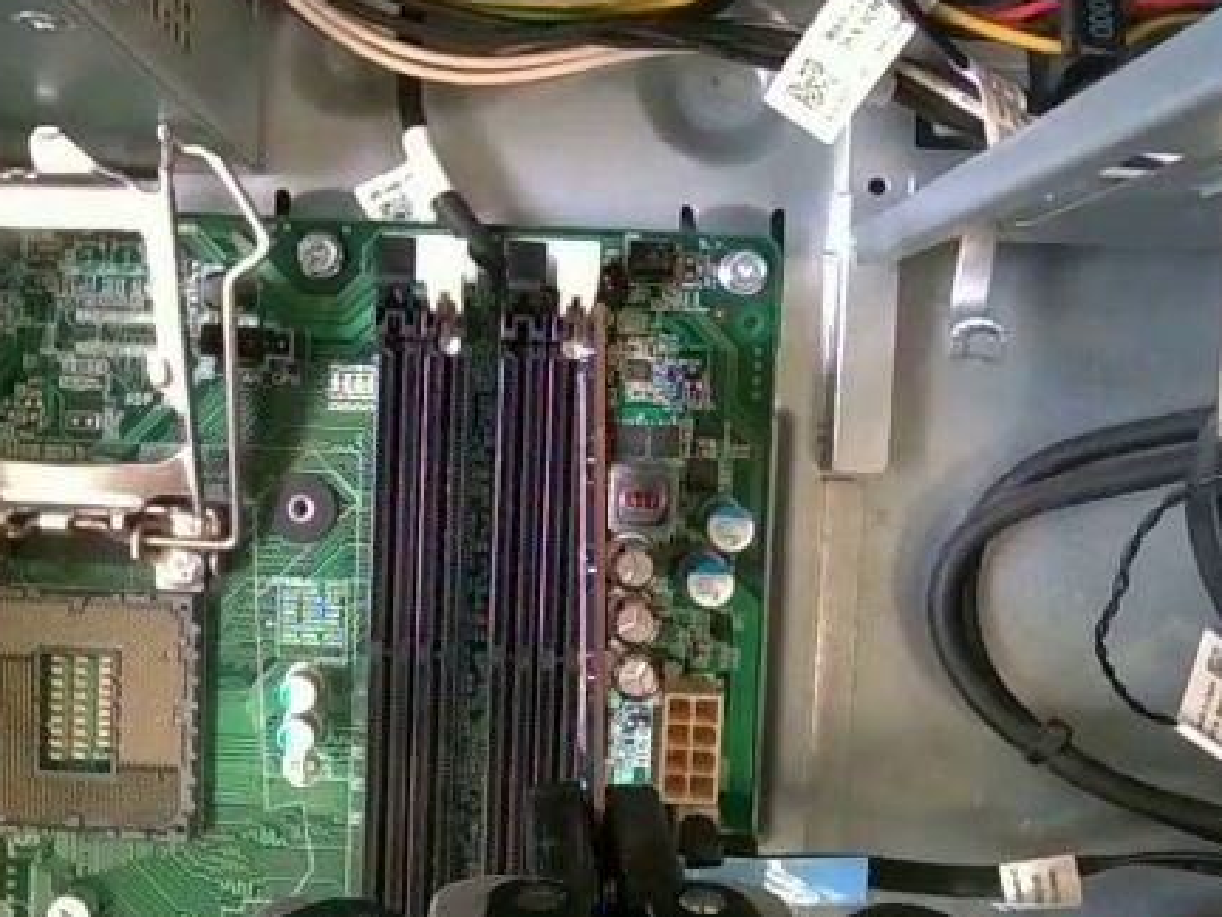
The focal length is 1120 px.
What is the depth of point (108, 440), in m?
0.193
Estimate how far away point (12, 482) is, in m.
0.187
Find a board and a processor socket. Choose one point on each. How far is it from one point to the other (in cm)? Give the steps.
Board: at (323, 493), depth: about 19.3 cm
Processor socket: at (80, 700), depth: about 19.4 cm
Gap in the image plane: about 5.6 cm
Depth gap = 19.4 - 19.3 = 0.1 cm
Total distance = sqrt(gap in the image plane^2 + depth gap^2) = sqrt(5.6^2 + 0.1^2) = 5.6 cm
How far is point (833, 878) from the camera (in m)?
0.182
